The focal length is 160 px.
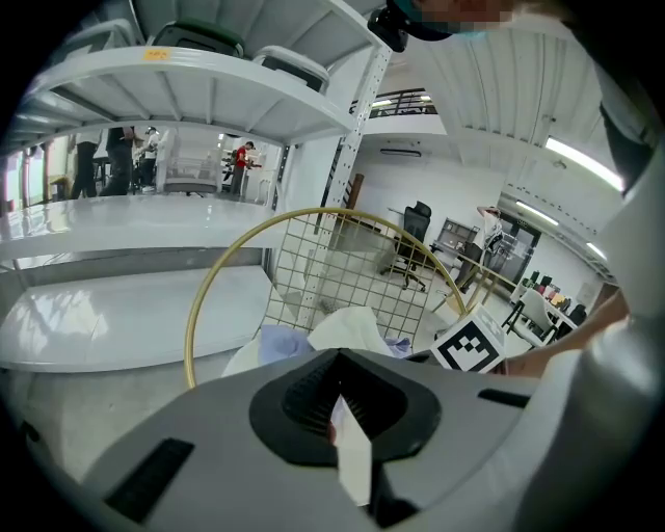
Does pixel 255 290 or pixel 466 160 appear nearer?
pixel 255 290

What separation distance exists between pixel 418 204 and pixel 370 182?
336.1 cm

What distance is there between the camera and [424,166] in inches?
136.12

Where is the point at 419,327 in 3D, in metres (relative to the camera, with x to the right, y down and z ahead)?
(0.730, 0.522, 1.279)

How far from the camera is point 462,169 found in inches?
110.25

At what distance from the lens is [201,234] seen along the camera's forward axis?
12.11 inches

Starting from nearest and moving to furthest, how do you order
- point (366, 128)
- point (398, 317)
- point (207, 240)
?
point (207, 240) → point (398, 317) → point (366, 128)

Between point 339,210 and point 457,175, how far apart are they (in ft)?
14.49

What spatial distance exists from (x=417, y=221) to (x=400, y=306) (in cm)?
129.8

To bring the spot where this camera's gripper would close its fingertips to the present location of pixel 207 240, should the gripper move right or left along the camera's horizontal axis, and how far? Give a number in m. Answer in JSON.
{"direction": "left", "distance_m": 0.334}

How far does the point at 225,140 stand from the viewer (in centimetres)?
88.1

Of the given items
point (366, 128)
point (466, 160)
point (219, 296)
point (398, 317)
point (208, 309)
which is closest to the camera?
point (208, 309)

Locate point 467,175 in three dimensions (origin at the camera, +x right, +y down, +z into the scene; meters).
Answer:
(3.045, -2.245, 2.758)

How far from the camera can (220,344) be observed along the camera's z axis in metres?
0.53

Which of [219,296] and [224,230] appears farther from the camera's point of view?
[219,296]

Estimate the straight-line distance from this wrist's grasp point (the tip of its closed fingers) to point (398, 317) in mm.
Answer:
1388

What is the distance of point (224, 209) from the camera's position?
0.55 metres

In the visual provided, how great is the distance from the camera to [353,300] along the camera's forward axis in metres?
1.40

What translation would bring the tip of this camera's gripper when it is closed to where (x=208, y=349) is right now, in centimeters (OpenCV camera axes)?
(-53.5, 27.2, 38.3)

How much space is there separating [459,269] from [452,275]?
205 mm

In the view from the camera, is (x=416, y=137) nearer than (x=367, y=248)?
No

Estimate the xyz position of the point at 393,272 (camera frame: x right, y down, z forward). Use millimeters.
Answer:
(858, 45, 2367)

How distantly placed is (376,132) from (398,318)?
4120mm

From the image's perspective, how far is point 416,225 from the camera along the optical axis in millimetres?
2101

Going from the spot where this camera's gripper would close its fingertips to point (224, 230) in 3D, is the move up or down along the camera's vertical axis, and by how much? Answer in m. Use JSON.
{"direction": "up", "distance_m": 0.155}

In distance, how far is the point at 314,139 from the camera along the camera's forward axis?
1.956ft

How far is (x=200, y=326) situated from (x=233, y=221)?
49.9 cm
